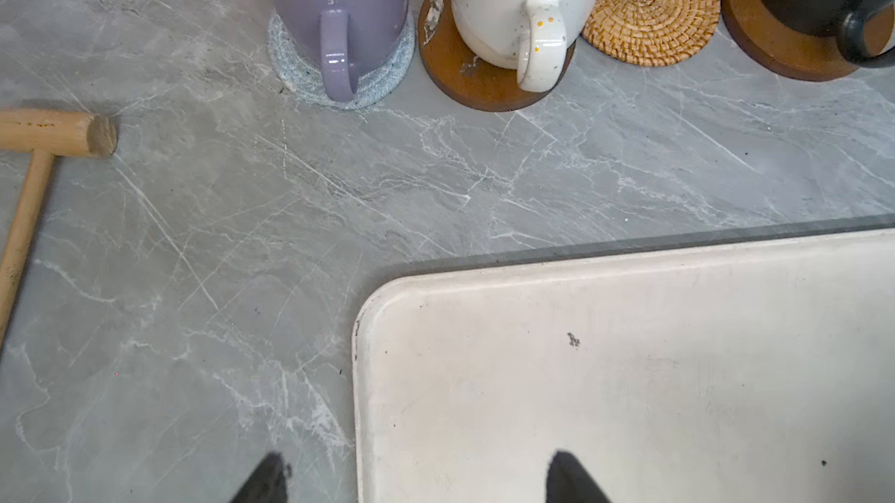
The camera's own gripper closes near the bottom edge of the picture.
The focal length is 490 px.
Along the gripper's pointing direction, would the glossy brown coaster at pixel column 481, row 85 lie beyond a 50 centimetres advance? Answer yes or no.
no
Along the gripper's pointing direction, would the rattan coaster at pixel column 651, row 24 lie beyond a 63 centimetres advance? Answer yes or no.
no
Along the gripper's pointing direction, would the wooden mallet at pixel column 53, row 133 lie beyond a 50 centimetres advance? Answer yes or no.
no
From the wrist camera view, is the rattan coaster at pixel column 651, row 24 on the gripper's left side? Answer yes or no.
no
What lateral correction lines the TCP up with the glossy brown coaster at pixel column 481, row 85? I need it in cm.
right by 4 centimetres
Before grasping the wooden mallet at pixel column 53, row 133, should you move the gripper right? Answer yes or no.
no
